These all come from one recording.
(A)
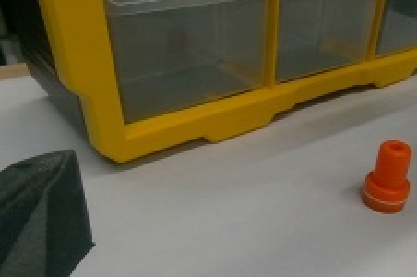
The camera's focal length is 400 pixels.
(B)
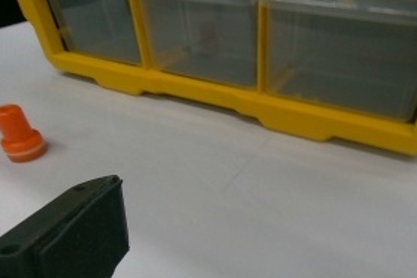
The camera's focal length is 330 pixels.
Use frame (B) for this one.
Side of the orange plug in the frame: left.
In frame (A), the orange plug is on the right.
